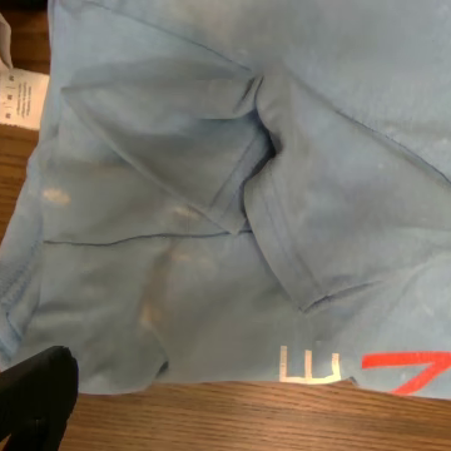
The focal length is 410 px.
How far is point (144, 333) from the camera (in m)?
0.219
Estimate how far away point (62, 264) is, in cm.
21.1
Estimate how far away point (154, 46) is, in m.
0.191
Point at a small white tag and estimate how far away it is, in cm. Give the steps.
Pixel: (23, 83)
Edges: (14, 125), (25, 71)
Span in the image = √((25 − 14)² + (125 − 71)²) = 55 px
Physical span ≈ 2.6 cm
Distance = focal length × physical span ÷ span in the image = 410 × 2.6 ÷ 55 = 19.4 cm
